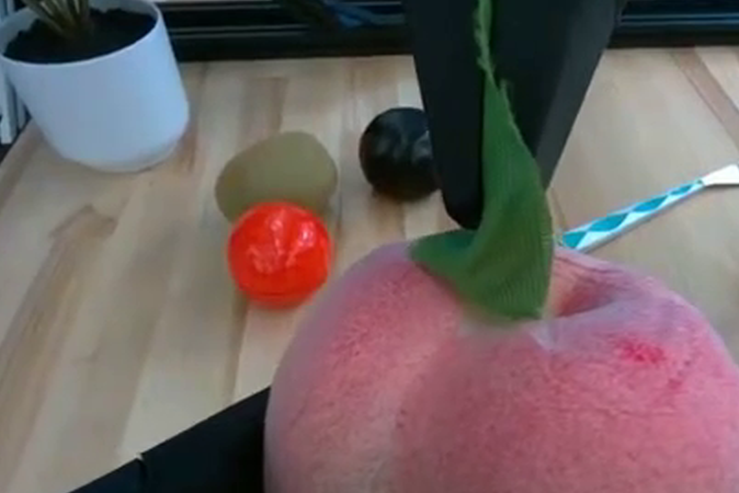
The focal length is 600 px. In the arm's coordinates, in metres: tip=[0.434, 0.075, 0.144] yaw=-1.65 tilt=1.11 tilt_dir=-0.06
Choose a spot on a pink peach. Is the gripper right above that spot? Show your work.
Pink peach: pixel (519, 449)
Where the gripper would land: (516, 413)
Gap right in the picture: about -0.002 m
Gap up in the picture: about -0.027 m
Picture right, in the arm's axes = (cos(yaw), sin(yaw)) = (cos(-1.65), sin(-1.65)) = (-0.079, -0.997)
Picture up, in the arm's axes = (-sin(yaw), cos(yaw)) = (0.997, -0.079)
Move = gap right * picture right + gap up * picture up = -0.002 * (-0.079, -0.997) + (-0.027) * (0.997, -0.079) = (-0.027, 0.004) m
Target = tip + move = (0.434, 0.075) + (-0.027, 0.004) = (0.407, 0.079) m
Distance to move = sqrt((-0.027)^2 + 0.004^2) = 0.027 m
Lined up (within 0.02 m)? 0.027 >= 0.02, so no
